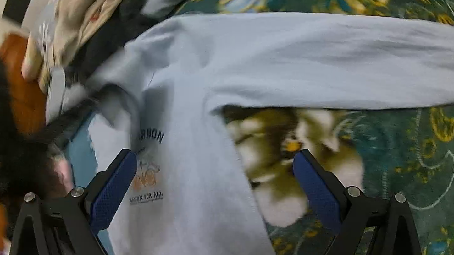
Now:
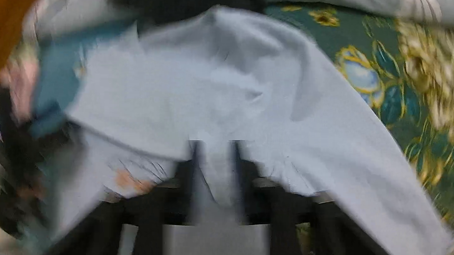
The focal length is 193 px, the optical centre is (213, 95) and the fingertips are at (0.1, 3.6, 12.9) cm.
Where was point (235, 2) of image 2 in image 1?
[135, 33]
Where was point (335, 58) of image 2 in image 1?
[216, 9]
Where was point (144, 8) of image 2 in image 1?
[98, 72]
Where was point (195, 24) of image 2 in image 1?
[127, 61]
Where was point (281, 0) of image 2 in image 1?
[172, 8]
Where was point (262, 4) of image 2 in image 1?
[155, 21]
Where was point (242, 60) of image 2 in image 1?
[159, 59]
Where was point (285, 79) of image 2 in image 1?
[185, 48]
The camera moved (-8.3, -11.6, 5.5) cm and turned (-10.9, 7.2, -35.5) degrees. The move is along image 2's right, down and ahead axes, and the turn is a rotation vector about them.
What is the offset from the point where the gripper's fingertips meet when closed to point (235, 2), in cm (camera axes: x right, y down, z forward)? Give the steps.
In image 1: (135, 33)
Lens distortion: too large to triangulate
Estimated depth ≈ 19.4 cm
Right of the camera ≈ 2.4 cm
Down from the camera ≈ -10.3 cm
From the fingertips = (right, down, depth) − fingertips = (2.4, -10.3, 19.4) − (0.1, 3.6, 12.9) = (2.3, -13.9, 6.5) cm
Between the fingers? no
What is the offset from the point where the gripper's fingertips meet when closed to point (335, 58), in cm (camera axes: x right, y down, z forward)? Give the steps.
In image 1: (216, 9)
Lens distortion: large, but it mostly cancels out here
Corrected for the turn = (216, 9) rotated by (10.9, -7.2, 35.5) degrees = (258, -23)
Parallax in y = -23 − 58 = -81 px
Pixels from centre = -23 − 95 = -118 px
Depth = (focal length × move down − pixels from centre × move ahead) / parallax = (193 × (-11.6) − (-118) × 5.5) / (-81) = (-2238.8 − (-649)) / (-81) = -1589.8 / (-81) = 19.6 cm
Right of the camera ≈ 14.9 cm
Down from the camera ≈ -4.5 cm
From the fingertips = (right, down, depth) − fingertips = (14.9, -4.5, 19.6) − (0.1, 3.6, 12.9) = (14.8, -8.1, 6.7) cm
Between the fingers? no
